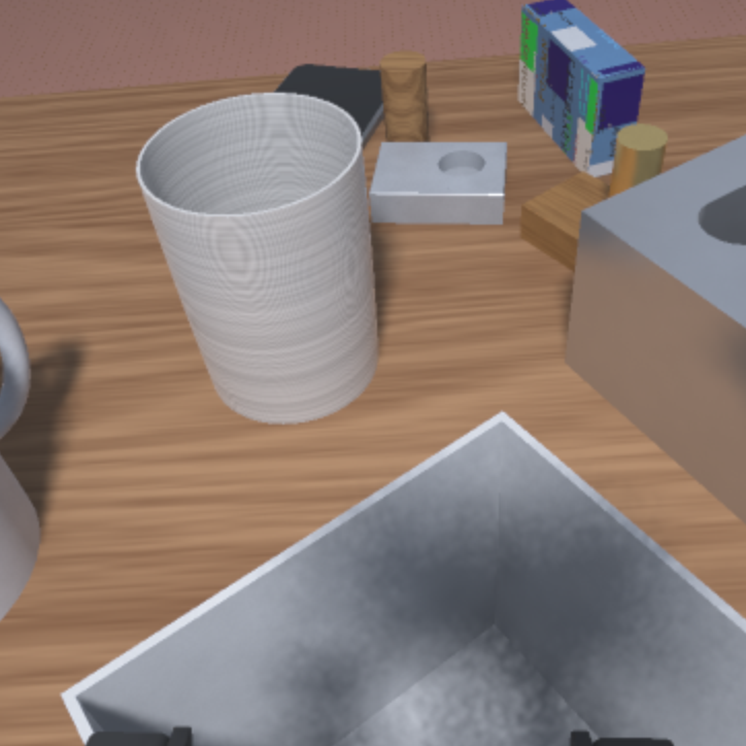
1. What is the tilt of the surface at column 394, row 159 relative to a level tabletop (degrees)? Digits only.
0
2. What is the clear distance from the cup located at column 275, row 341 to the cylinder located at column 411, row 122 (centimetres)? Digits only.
11.5
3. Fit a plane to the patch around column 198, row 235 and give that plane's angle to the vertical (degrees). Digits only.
0
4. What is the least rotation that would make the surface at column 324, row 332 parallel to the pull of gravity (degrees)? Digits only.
2
